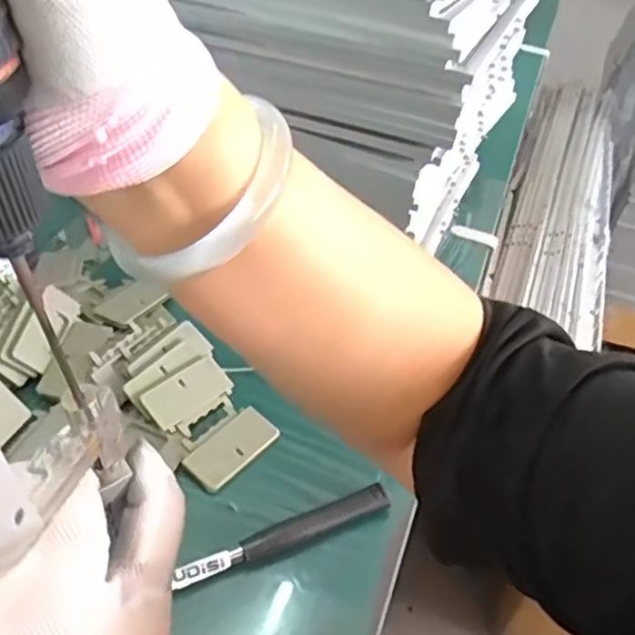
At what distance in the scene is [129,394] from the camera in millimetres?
612

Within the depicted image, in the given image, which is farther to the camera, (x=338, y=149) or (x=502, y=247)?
(x=502, y=247)

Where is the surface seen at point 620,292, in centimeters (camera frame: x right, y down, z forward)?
(74.4, -6.1, 164.3)

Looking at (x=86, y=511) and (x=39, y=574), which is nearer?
(x=39, y=574)

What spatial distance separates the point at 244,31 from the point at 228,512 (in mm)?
411

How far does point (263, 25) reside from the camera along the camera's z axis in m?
0.564

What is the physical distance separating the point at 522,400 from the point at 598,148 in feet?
3.985

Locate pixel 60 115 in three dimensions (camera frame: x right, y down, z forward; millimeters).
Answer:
(-65, -51, 168)

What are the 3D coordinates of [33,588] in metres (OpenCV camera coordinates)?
(-0.091, 0.086, 0.213)

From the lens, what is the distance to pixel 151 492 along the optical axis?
266mm

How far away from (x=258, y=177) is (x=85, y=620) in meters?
0.158

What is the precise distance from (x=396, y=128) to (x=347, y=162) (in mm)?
60

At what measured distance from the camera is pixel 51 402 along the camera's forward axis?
0.631 meters

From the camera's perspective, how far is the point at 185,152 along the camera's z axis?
0.648ft

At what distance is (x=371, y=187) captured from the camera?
61.7cm

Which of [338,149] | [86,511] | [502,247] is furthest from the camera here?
[502,247]

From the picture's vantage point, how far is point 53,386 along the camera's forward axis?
630mm

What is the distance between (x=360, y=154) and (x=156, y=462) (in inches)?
15.84

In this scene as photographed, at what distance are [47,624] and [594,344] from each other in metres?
0.984

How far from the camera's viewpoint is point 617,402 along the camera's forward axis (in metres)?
0.252

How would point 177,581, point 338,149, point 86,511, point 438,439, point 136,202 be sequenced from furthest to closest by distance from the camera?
1. point 338,149
2. point 177,581
3. point 438,439
4. point 86,511
5. point 136,202

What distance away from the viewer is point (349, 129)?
0.594 metres

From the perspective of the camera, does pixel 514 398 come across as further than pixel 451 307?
No
